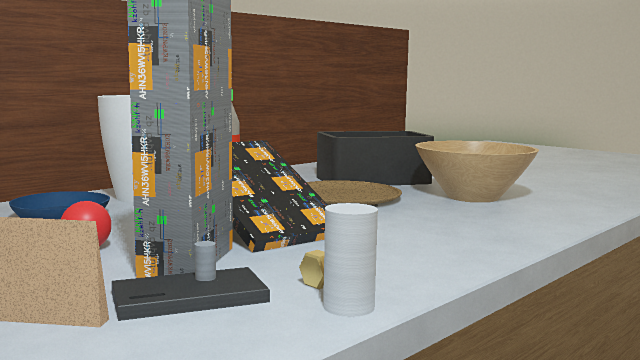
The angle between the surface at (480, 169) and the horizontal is 57 degrees.
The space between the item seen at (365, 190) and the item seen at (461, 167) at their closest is 2 inches.
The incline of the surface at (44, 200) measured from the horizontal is 58 degrees.
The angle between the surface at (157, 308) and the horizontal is 90 degrees.
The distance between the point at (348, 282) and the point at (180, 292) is 4 inches.
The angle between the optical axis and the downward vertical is 80 degrees.
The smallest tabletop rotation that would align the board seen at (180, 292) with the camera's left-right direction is 22 degrees.
